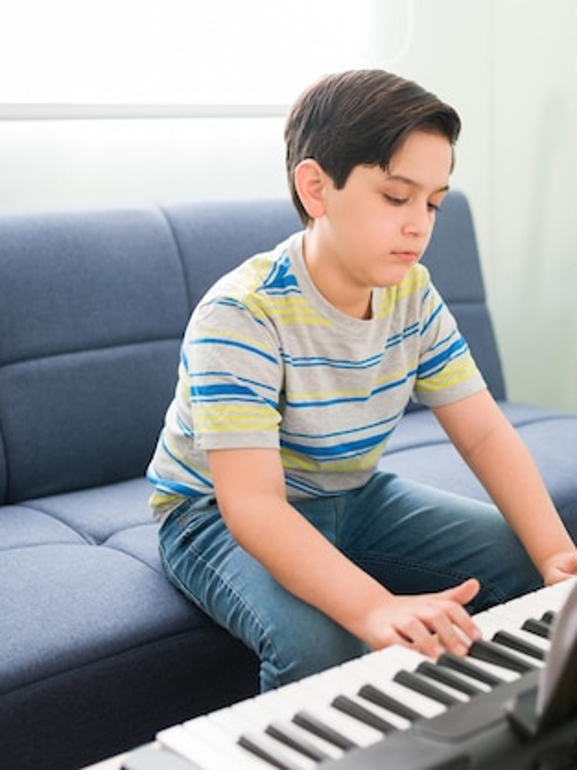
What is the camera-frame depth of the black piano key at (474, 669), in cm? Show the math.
Opposite edges: (440, 656), (501, 683)
True size across the line of sight: about 5.7 cm
Size in pixels = sqrt((501 - 440)^2 + (683 - 656)^2) = 67 px
Focal length: about 1340 px
Depth = focal length * true size / size in pixels = 1340 * 5.7 / 67 = 114.0 cm
